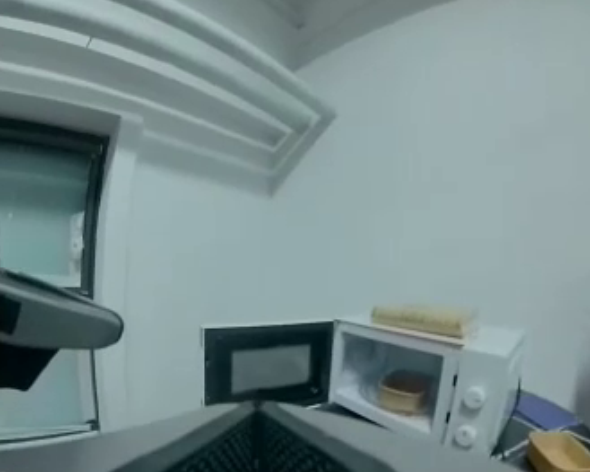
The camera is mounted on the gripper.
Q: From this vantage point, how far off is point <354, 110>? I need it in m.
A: about 1.44 m
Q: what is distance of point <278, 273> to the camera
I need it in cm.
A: about 164 cm
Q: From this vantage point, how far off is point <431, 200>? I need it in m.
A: about 1.12 m
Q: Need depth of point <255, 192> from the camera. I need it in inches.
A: about 67 in
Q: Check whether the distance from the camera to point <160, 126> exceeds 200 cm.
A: no
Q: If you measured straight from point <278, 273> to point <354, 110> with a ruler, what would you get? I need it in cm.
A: about 103 cm
